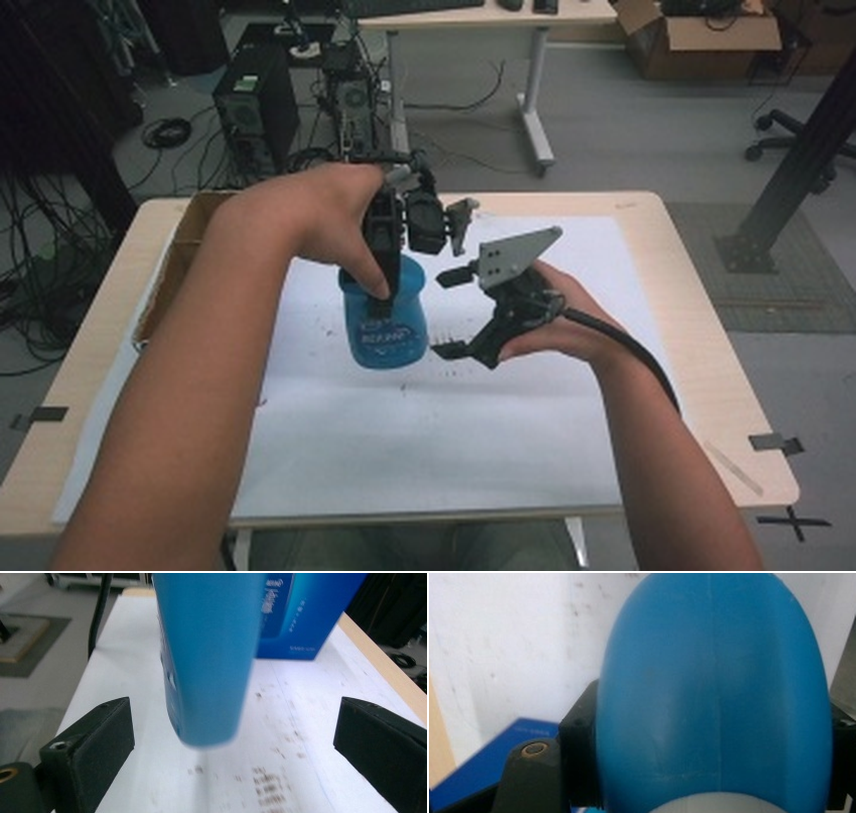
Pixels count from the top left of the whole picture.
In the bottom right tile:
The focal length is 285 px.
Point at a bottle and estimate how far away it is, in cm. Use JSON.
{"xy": [711, 696], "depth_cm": 6.5}
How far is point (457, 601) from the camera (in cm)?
33.0
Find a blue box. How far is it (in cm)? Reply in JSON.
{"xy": [498, 755], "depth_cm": 31.5}
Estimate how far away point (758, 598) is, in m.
0.072
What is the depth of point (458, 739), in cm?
41.7
